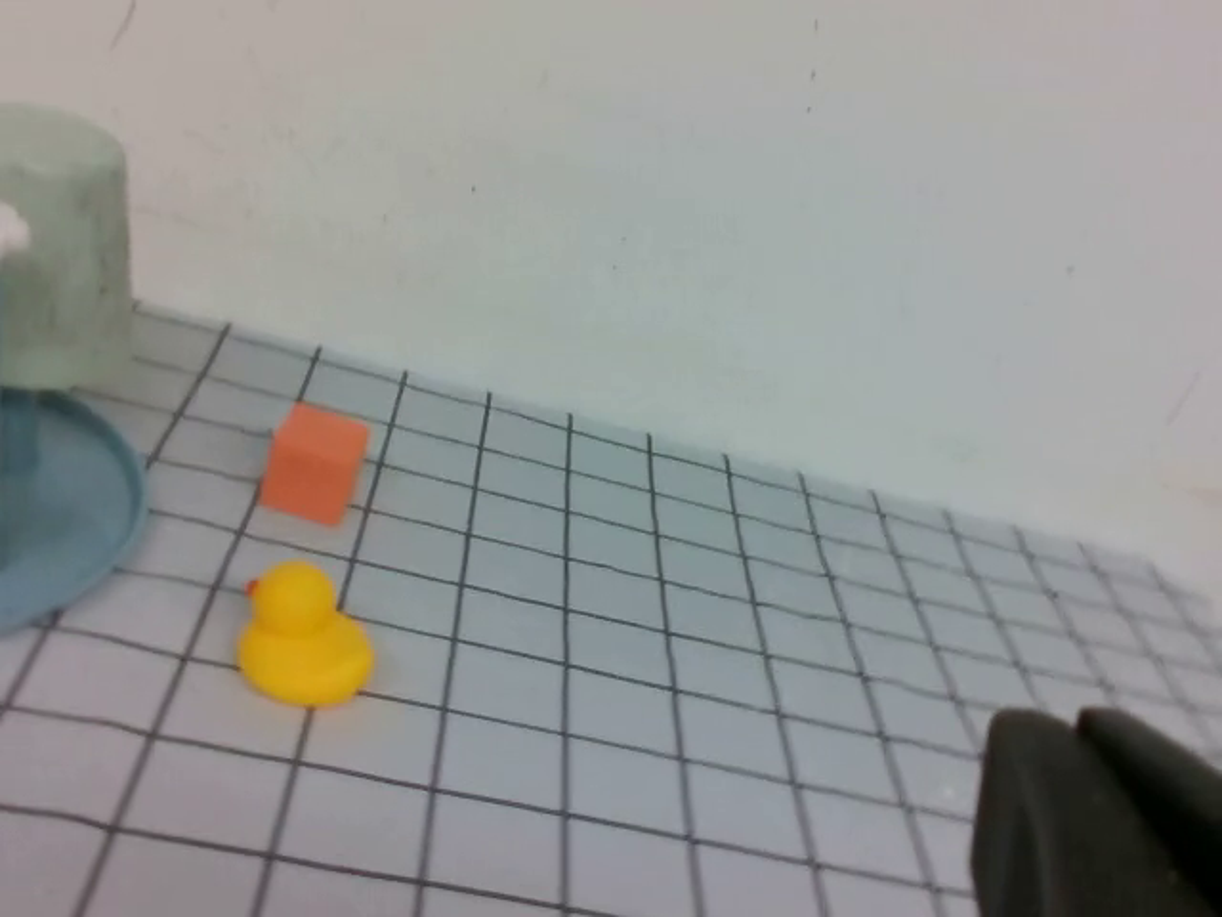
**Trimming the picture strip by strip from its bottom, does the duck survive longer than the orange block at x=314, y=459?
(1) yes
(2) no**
2

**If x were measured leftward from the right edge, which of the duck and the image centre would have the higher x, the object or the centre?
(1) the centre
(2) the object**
2

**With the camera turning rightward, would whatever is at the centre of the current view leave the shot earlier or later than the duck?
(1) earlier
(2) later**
2

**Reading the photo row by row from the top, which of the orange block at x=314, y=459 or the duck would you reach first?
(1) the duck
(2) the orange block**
2

